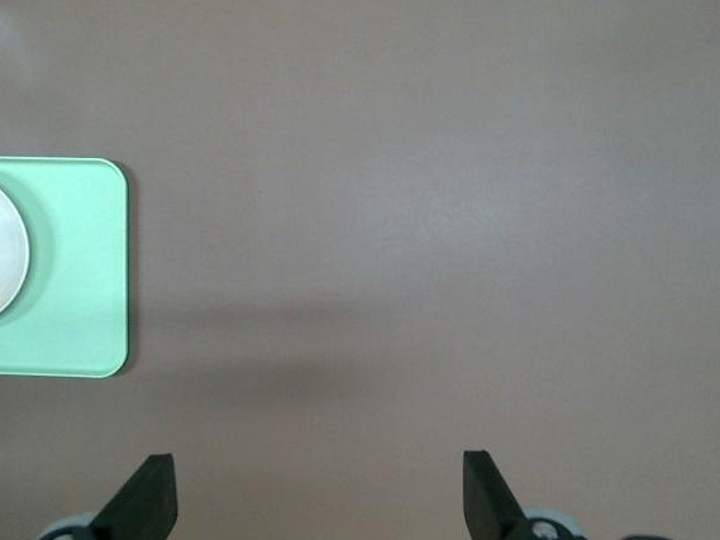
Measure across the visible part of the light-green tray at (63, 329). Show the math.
Real span ≈ 26.6 cm
Edge pixels: (36, 158), (36, 374)
Span in the image = 374 − 158 = 216 px
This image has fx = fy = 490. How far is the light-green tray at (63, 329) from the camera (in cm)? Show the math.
Distance from the camera = focal length × real span / span in the image = 490 × 26.6 / 216 = 60.3 cm
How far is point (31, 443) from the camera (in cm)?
61.4
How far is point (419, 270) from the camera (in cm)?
58.2
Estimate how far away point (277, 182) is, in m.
0.582
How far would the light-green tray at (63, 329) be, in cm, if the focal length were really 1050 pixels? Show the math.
Distance from the camera = focal length × real span / span in the image = 1050 × 26.6 / 216 = 129.3 cm
